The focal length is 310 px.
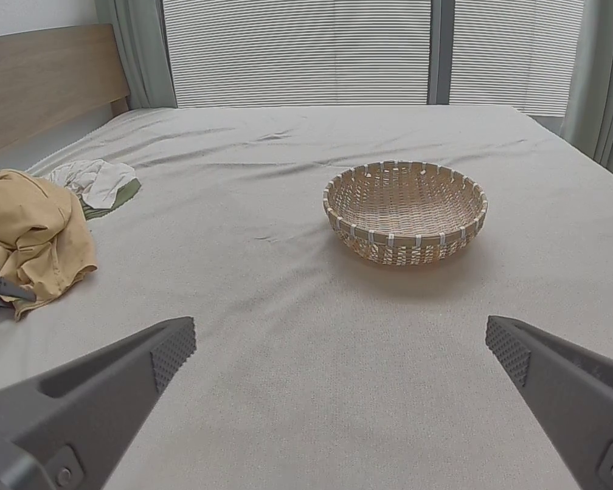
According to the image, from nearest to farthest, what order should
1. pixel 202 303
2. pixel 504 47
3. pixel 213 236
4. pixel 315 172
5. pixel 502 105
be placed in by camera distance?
pixel 202 303, pixel 213 236, pixel 315 172, pixel 504 47, pixel 502 105

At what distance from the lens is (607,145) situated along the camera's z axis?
108.5 centimetres

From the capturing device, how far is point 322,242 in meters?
0.55

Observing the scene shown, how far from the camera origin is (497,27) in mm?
1014

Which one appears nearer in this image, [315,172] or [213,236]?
[213,236]

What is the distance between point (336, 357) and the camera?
0.38m

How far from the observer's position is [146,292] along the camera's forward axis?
492 mm

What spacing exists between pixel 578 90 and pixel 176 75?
6.694 feet

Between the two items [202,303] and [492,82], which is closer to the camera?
[202,303]

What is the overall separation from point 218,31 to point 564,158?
157.7 cm

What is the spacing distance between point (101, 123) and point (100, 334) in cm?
142.7

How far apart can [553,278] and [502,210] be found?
199 mm

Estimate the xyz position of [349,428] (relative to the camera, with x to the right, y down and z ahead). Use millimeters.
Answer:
(39, 190, 310)

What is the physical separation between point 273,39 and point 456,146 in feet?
3.40

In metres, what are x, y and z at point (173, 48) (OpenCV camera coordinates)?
(-0.731, -0.980, 1.375)

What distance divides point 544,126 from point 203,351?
1717 mm

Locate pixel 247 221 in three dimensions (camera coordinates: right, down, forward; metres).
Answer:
(-0.116, -0.044, 0.627)

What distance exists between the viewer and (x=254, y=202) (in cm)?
68.1

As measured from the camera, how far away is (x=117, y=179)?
755mm

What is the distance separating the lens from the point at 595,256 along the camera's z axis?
418 mm

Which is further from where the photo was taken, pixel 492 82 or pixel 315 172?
pixel 492 82

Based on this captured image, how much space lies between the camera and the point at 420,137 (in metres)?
0.92

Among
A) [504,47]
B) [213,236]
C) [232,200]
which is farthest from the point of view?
[504,47]
